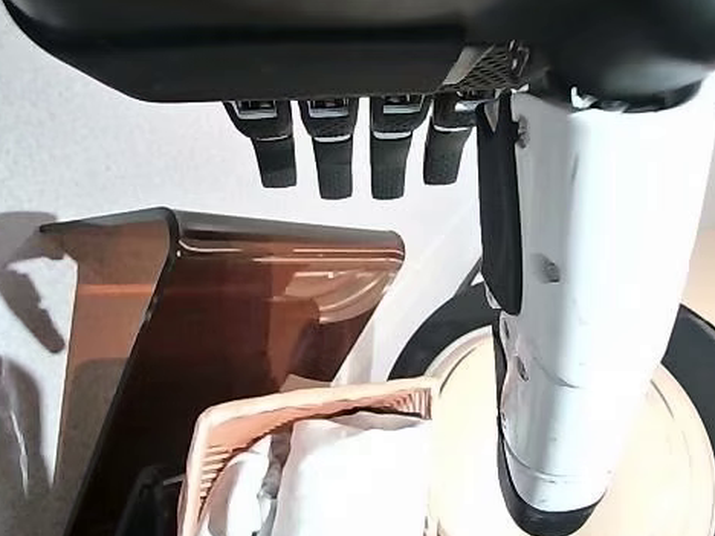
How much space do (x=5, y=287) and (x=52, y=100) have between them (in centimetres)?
24.4

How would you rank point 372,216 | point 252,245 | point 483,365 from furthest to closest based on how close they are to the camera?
point 372,216, point 483,365, point 252,245

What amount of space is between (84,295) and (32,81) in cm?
27.5

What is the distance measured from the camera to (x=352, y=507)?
331 mm

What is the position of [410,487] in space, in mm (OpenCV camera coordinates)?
(35, 149, 347)

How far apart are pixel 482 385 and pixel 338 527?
0.885 feet

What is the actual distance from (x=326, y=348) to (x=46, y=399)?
0.31 m

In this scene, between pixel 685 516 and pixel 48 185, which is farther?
pixel 48 185

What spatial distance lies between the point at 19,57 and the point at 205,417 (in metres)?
0.55

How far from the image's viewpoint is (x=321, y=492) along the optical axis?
33.0 cm

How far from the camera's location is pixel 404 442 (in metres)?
0.35

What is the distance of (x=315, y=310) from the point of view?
51.7 centimetres

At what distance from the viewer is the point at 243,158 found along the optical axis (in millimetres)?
819

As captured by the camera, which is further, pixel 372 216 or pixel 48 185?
pixel 372 216

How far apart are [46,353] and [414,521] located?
448mm

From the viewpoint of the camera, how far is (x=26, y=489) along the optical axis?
53.2 centimetres

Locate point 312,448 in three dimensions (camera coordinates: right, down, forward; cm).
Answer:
(-3.1, 12.2, 34.5)

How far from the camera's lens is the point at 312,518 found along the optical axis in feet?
1.07

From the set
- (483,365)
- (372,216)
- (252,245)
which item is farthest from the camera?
(372,216)

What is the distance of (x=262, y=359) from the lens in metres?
0.51

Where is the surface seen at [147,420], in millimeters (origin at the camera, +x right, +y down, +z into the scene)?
(-187, 134, 447)

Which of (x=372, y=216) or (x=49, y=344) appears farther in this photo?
(x=372, y=216)

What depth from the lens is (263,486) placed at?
36.1cm
